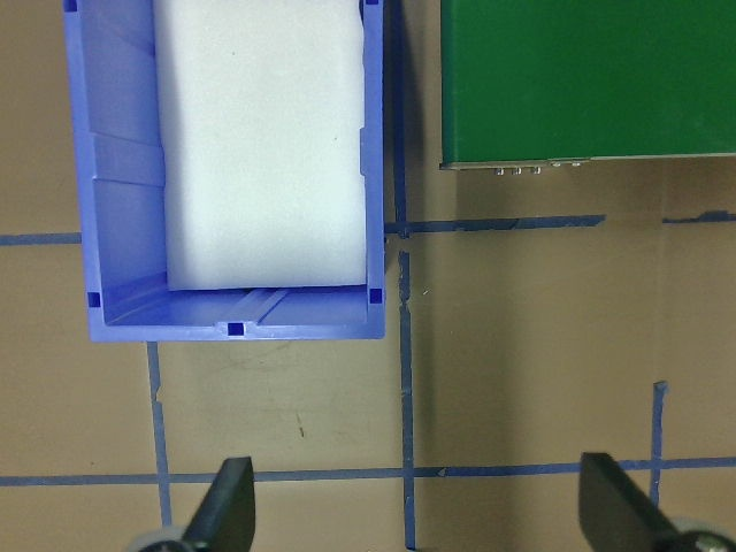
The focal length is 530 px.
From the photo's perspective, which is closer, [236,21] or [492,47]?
[492,47]

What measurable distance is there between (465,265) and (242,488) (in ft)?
1.251

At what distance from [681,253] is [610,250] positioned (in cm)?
6.4

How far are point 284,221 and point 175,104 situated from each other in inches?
5.19

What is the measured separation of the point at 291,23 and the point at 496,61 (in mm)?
168

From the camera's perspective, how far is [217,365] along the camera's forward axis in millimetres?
506

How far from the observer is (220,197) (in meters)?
0.452

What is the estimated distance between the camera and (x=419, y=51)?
0.460m

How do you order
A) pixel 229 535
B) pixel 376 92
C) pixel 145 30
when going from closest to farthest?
pixel 229 535 → pixel 376 92 → pixel 145 30

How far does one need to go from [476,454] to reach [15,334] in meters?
0.456

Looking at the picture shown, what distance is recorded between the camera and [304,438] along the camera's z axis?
51.5 centimetres

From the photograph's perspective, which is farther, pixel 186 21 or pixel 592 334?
pixel 592 334

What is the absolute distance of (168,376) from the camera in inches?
20.04

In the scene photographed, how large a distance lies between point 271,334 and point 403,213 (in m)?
0.179

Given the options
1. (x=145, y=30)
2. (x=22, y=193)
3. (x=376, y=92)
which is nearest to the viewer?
(x=376, y=92)

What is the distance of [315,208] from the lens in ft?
1.480

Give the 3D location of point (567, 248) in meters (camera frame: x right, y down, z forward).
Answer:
(0.176, -0.025, 0.482)

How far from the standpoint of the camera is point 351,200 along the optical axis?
1.474 feet

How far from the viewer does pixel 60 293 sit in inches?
19.67

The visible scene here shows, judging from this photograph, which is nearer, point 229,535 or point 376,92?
point 229,535

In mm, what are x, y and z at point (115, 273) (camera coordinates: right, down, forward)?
(-187, -2, 386)

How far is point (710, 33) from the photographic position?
1.273 ft

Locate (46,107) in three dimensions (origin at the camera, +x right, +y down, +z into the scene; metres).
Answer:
(-0.292, -0.151, 0.474)
